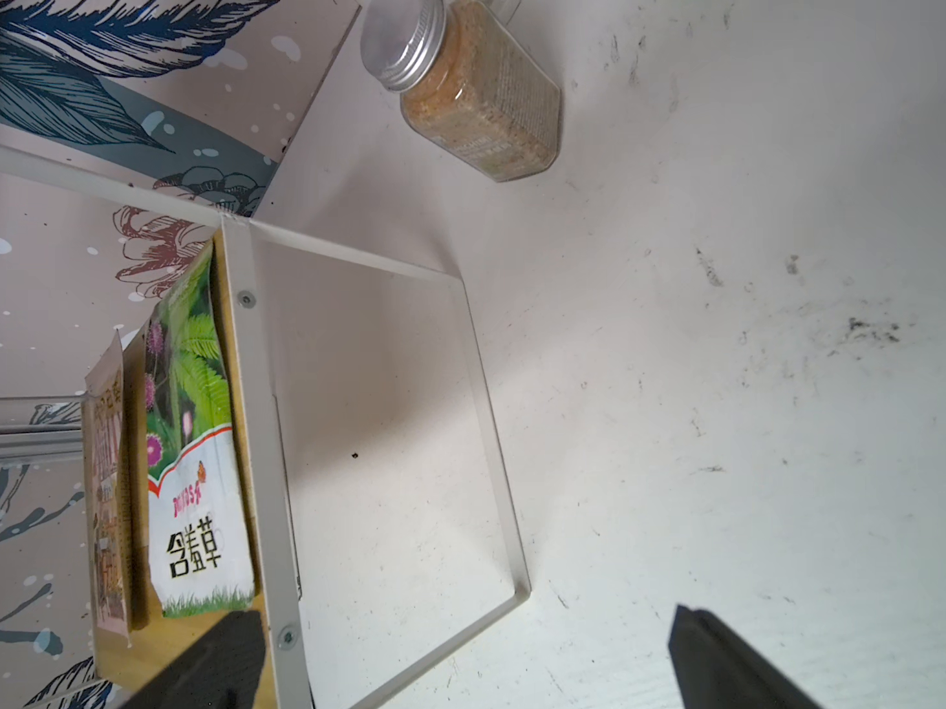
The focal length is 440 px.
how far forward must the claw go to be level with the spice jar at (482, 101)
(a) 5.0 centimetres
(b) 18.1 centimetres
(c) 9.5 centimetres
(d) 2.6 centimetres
(b)
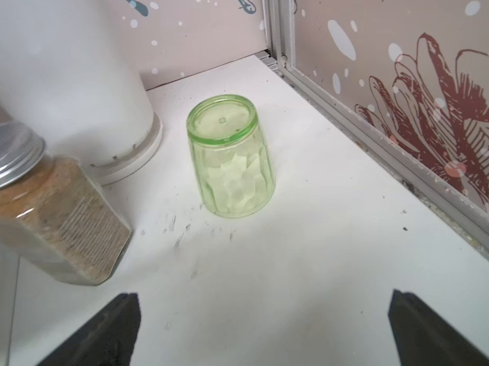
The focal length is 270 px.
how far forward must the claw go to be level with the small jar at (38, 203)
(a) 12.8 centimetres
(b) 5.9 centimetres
(b)
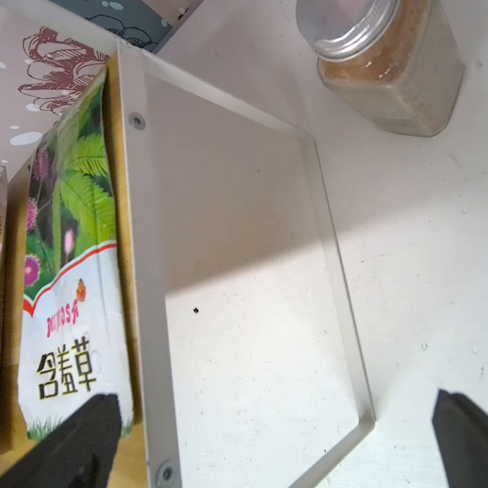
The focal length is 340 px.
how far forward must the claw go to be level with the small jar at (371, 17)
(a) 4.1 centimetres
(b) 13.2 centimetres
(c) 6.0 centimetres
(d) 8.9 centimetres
(d)
